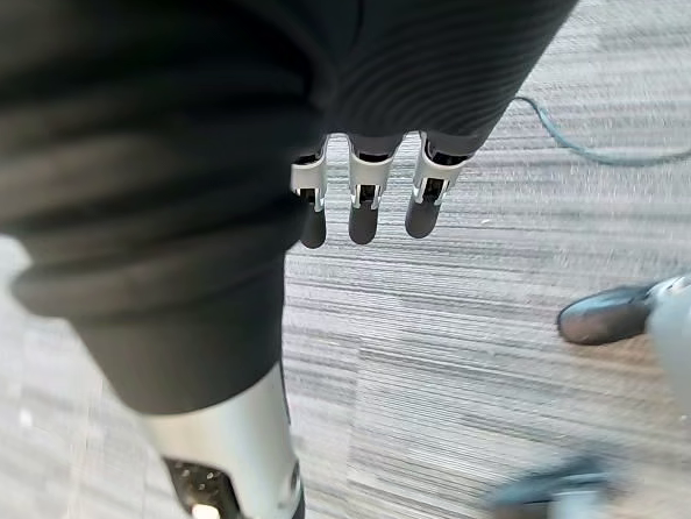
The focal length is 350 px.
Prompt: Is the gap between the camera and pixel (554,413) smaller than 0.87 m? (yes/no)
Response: yes

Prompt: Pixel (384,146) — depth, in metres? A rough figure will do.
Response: That's 0.12 m.

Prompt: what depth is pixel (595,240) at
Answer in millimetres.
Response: Its depth is about 496 mm.

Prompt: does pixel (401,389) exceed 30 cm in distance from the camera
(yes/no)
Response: yes

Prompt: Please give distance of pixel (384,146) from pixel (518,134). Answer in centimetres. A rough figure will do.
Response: Around 50 cm.

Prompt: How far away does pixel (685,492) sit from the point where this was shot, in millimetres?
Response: Looks like 442 mm.

